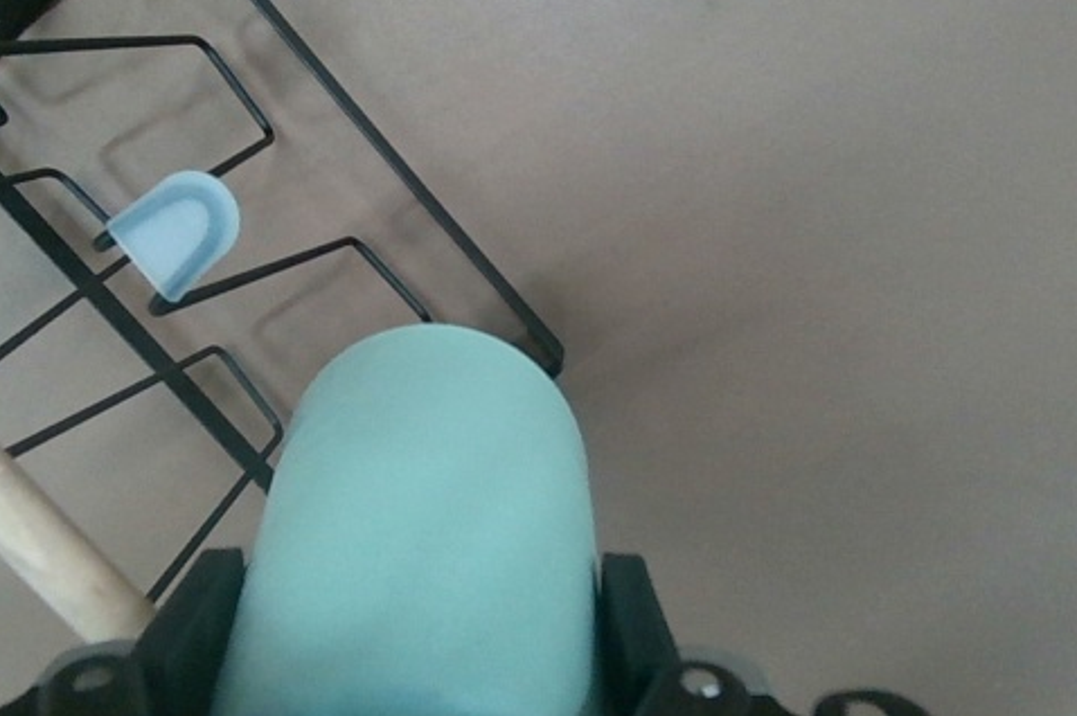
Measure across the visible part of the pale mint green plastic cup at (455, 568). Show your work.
Actual span: about 5.5 cm
Edges: (251, 568), (593, 568)
Apparent span = 593 - 251 = 342 px
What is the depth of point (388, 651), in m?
0.113
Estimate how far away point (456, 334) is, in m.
0.187
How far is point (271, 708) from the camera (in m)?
0.113
